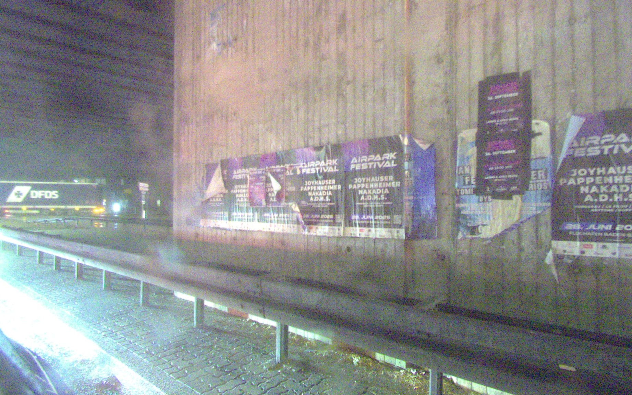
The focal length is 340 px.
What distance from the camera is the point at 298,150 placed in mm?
3437

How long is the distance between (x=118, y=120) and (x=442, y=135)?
1550 cm

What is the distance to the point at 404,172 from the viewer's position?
277cm

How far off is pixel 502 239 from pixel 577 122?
812 millimetres

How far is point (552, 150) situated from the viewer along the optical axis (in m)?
2.15

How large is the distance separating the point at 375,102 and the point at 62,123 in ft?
55.1

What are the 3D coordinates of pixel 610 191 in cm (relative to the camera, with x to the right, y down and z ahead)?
(169, -3, 198)

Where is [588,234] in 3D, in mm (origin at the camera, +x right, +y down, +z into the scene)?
(1594, 212, 2012)

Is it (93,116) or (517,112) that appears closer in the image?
(517,112)

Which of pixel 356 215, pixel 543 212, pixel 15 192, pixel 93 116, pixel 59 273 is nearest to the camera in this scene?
pixel 543 212

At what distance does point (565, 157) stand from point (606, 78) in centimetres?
47

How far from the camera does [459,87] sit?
2.55m

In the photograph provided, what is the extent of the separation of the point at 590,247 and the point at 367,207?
1514mm

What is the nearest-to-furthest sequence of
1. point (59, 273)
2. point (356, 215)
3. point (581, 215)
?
point (581, 215)
point (356, 215)
point (59, 273)

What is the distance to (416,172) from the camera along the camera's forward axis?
2741mm

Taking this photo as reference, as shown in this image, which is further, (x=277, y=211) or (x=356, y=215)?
(x=277, y=211)

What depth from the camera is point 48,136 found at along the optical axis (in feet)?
56.8

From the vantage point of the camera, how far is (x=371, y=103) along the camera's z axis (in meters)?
2.99

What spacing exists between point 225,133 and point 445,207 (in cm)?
282

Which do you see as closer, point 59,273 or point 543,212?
point 543,212

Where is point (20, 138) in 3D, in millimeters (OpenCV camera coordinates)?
(-15489, -3017, 17765)

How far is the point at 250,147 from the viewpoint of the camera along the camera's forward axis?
3.96 m

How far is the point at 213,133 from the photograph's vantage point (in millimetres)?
4433
